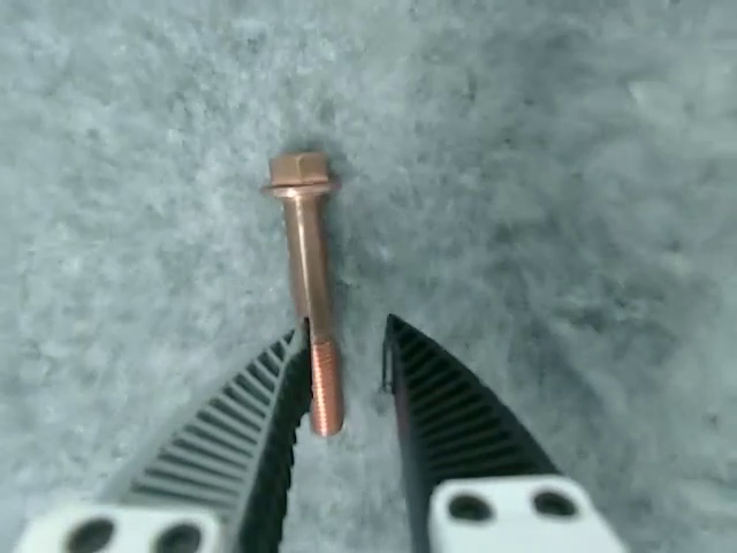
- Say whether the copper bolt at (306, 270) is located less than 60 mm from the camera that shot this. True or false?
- False.
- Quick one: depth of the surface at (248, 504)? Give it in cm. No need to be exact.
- Approx. 8 cm.
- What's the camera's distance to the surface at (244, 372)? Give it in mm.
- Approx. 103 mm.
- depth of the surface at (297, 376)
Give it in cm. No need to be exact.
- Approx. 11 cm.
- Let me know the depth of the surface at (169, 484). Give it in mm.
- Approx. 80 mm.
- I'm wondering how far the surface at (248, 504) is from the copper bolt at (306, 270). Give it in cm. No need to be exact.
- Approx. 6 cm.
